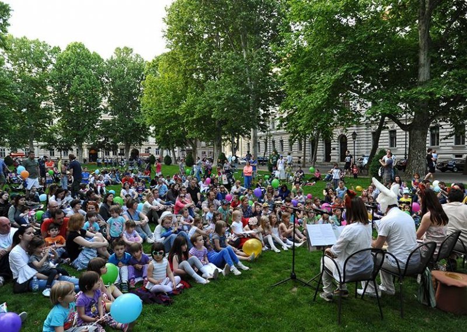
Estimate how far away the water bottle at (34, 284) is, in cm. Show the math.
Edges: (34, 276), (34, 291)
True size ≈ 27.0 cm
Apparent size = 291 - 276 = 15 px
Focal length ≈ 310 px
Depth = focal length · true size / apparent size = 310 · 27.0 / 15 = 558.0 cm
